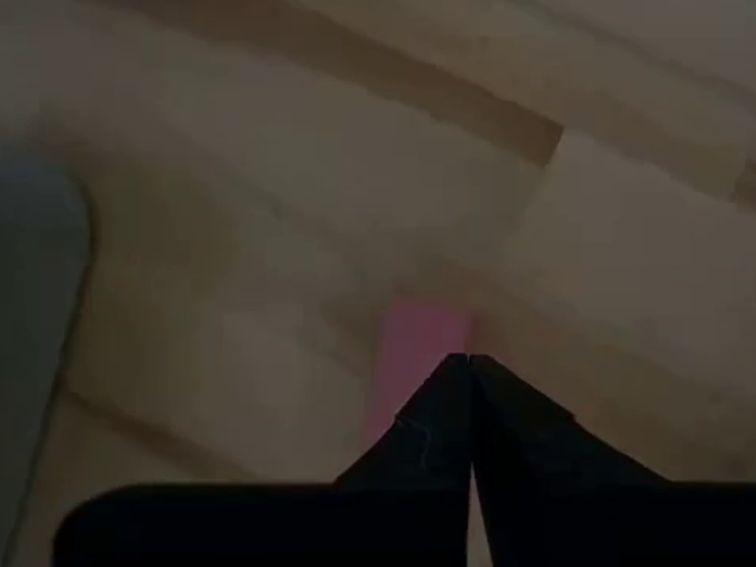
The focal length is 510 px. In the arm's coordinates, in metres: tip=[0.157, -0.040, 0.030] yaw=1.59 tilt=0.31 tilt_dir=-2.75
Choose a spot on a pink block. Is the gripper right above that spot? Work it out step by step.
Pink block: at (426, 328)
Spot straight below the gripper: (473, 338)
Offset right in the picture ≈ -0.014 m
Offset up in the picture ≈ 0.002 m
Picture right, in the arm's axes = (cos(yaw), sin(yaw)) = (cos(1.59), sin(1.59)) = (-0.019, 1.000)
Picture up, in the arm's axes = (-sin(yaw), cos(yaw)) = (-1.000, -0.019)
Move = offset right × picture right + offset up × picture up = -0.014 × (-0.019, 1.000) + 0.002 × (-1.000, -0.019) = (-0.002, -0.014) m
New position = tip + move = (0.157, -0.040) + (-0.002, -0.014) = (0.155, -0.054) m
Length of the move = √((-0.002)² + (-0.014)²) = 0.014 m
Lined up (within 0.02 m)? 0.014 < 0.02, so yes
